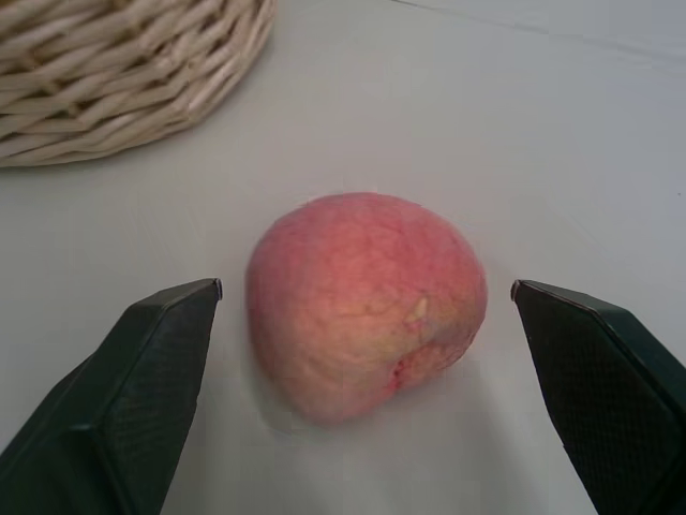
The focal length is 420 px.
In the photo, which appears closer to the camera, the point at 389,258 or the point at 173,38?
the point at 389,258

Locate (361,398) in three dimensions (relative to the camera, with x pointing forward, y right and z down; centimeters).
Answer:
(9.5, 0.5, 3.2)

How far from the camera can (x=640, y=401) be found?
2.38 inches

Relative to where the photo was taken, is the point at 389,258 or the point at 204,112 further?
the point at 204,112

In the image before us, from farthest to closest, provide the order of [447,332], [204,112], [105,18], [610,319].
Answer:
[204,112] > [105,18] > [447,332] > [610,319]

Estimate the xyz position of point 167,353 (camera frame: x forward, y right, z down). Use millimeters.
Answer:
(70, -28, 16)

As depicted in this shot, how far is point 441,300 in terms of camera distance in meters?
0.094

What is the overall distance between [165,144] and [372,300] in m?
0.148

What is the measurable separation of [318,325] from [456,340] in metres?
0.035

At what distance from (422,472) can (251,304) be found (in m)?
0.066

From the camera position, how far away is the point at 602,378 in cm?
6.8

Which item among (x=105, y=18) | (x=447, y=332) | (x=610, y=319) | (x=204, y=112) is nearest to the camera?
(x=610, y=319)

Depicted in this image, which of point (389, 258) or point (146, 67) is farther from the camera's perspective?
point (146, 67)

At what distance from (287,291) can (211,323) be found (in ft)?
0.058

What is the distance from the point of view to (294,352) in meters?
0.092

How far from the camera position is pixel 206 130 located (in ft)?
0.644

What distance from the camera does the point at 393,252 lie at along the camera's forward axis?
95 millimetres

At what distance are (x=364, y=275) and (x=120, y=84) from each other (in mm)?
119

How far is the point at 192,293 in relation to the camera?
8.2 centimetres

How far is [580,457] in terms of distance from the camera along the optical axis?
2.90 inches

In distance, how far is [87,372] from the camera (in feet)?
0.197

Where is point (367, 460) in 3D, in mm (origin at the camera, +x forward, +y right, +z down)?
(117, 8, 57)
